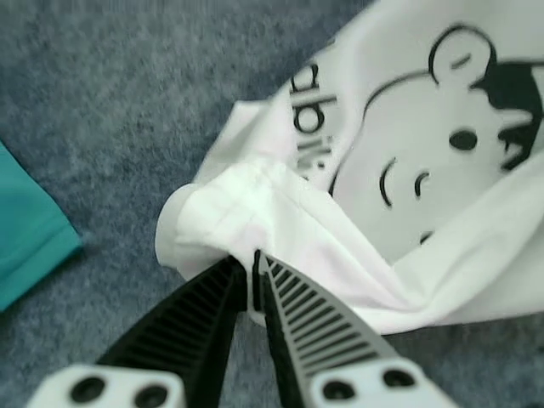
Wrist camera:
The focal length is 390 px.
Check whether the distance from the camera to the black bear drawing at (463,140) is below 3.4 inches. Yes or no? No.
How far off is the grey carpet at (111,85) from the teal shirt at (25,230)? 3.0 inches.
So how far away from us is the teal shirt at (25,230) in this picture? 6.8 inches.
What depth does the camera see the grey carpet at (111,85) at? 7.3 inches.
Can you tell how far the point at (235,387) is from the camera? 6.8 inches.
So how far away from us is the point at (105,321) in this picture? 7.0 inches.
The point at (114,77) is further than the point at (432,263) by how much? 1.1 inches.
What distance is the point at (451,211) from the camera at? 6.5 inches.
